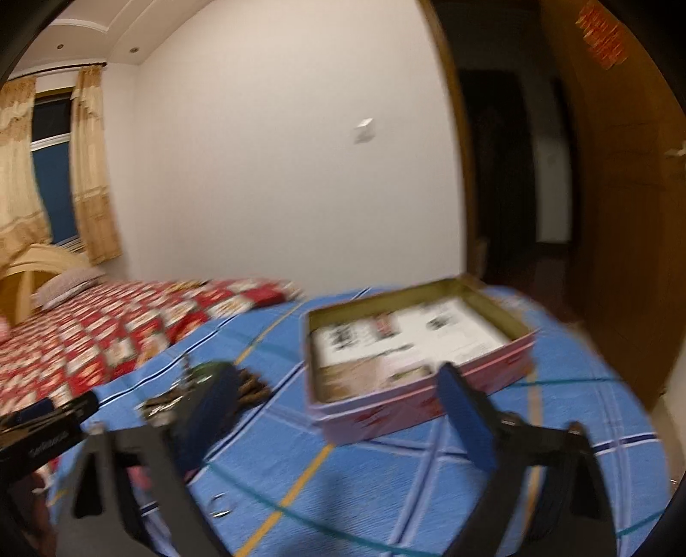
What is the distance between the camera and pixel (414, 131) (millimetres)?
about 1017 mm

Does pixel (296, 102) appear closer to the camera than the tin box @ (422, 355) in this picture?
nope

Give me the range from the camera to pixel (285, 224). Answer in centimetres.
about 144.1 cm

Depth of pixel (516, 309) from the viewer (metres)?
about 0.281 m

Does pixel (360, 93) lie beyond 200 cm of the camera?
nope

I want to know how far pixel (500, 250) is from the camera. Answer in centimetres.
about 240.7 cm

